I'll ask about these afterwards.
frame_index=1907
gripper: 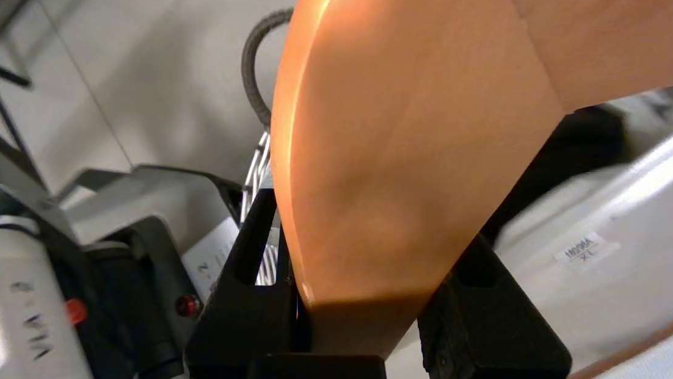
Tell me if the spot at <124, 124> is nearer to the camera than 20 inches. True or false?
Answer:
False.
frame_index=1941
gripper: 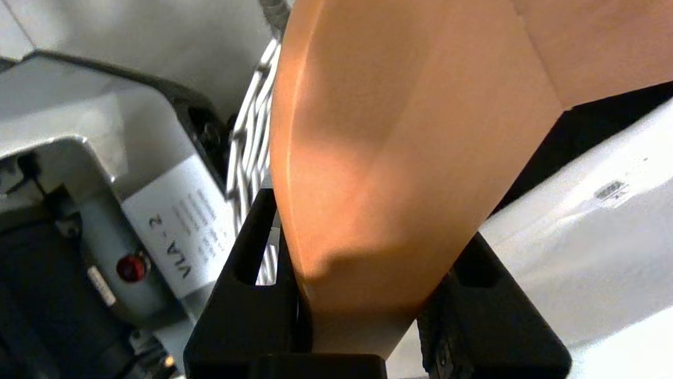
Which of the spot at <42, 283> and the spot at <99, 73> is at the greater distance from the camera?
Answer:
The spot at <99, 73>.
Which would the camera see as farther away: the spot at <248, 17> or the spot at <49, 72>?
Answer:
The spot at <248, 17>.
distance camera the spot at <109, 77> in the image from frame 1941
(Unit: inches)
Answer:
13.5 inches.
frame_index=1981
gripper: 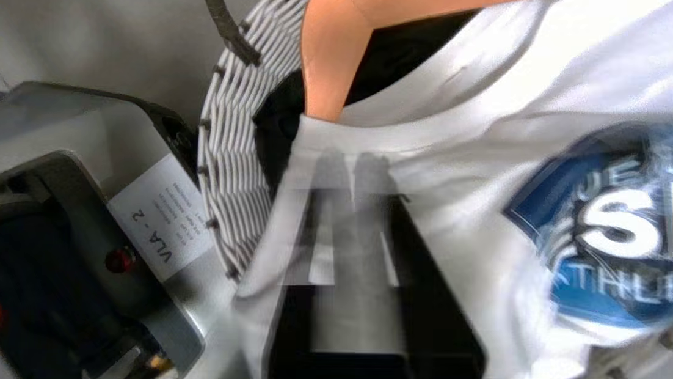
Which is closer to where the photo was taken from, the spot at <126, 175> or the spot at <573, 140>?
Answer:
The spot at <573, 140>.
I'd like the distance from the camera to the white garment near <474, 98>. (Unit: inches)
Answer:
8.6 inches.
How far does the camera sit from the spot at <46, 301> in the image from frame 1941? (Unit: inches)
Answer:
10.4 inches.
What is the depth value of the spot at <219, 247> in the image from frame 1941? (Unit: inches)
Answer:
13.9 inches.
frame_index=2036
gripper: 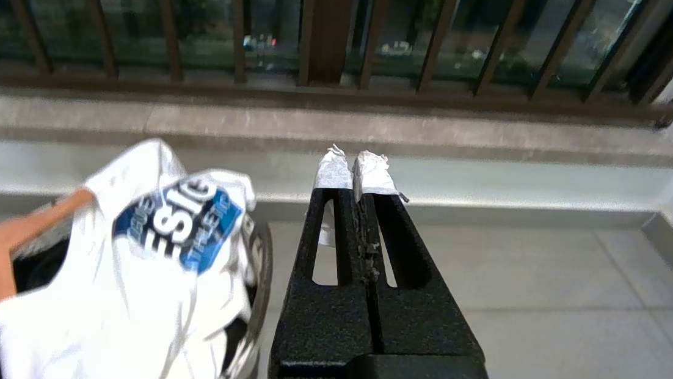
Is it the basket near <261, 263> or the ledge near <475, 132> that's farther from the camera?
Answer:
The ledge.
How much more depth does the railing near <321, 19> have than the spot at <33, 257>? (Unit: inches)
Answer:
8.7 inches.
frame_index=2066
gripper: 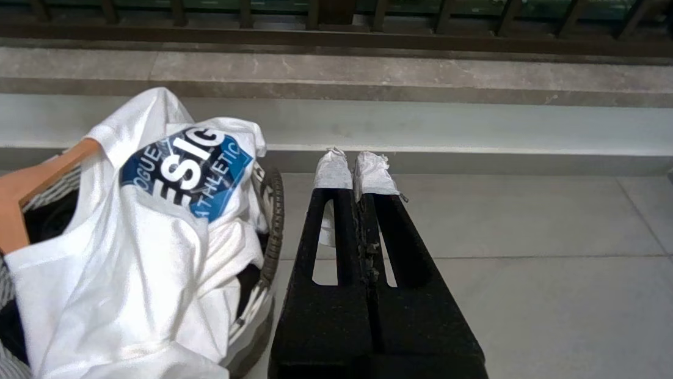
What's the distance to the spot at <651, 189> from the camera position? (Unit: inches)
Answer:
39.4 inches.
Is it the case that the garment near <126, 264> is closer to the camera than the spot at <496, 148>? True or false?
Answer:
True.
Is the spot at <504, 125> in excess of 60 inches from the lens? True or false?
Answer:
False.
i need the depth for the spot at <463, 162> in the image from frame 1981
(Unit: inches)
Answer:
8.2 inches.
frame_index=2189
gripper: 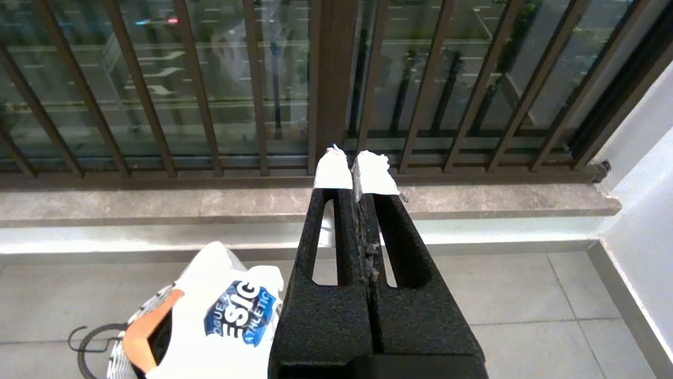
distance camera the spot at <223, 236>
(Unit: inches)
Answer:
46.4 inches.
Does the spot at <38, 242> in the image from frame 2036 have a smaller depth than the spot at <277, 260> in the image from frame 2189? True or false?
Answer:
True.
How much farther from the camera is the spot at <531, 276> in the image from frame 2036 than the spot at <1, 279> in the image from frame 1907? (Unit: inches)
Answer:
25.4 inches.
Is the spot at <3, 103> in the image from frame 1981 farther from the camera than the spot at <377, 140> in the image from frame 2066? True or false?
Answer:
False.
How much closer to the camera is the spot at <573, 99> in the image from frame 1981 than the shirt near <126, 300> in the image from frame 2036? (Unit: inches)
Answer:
4.7 inches.
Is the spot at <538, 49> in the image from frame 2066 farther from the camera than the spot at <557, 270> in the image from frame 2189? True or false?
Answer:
False.
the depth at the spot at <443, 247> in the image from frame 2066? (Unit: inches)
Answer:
33.3 inches.
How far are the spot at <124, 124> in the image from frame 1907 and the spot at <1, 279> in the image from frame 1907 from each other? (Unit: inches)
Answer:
29.0 inches.
